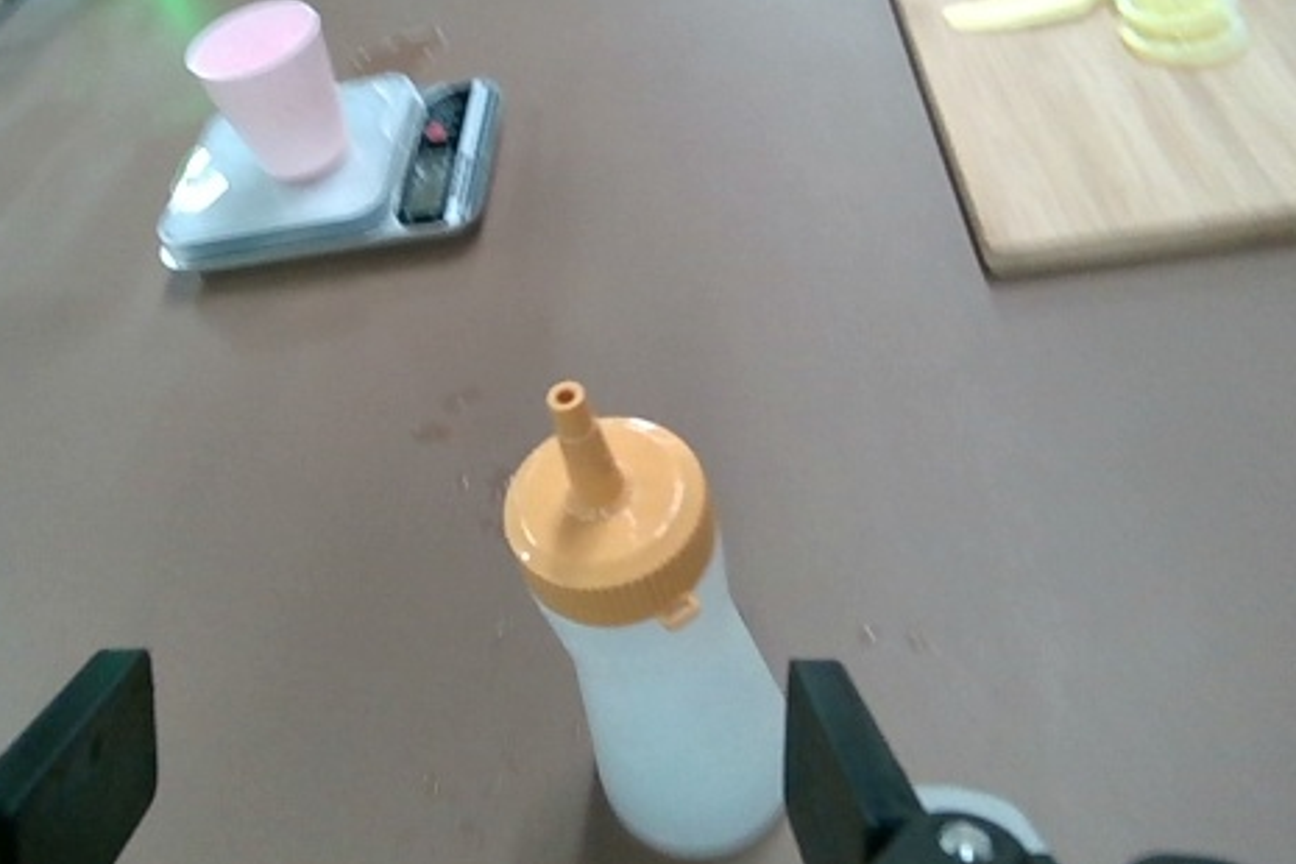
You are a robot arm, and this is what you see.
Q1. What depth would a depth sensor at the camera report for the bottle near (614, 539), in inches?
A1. approx. 10.4 inches

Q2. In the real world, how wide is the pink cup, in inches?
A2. approx. 2.5 inches

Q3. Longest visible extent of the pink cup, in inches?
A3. approx. 4.1 inches

